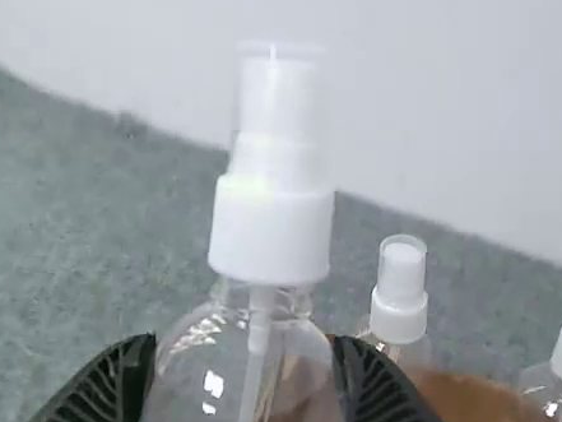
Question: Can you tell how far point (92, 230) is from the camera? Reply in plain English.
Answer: Its depth is about 45.0 cm.

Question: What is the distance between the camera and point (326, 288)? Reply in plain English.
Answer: Point (326, 288) sits about 41.5 cm away.

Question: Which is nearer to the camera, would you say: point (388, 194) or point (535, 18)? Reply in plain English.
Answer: Pretty sure it's point (535, 18).

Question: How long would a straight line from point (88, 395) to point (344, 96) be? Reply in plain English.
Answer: 40.5 cm or so.

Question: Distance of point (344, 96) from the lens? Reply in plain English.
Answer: I'd say 46.9 cm.

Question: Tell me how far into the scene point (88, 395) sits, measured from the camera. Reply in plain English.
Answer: Around 9.3 cm.

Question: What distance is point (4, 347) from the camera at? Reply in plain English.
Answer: About 35.3 cm from the camera.

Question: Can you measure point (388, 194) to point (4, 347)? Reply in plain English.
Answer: That's roughly 31.8 cm.

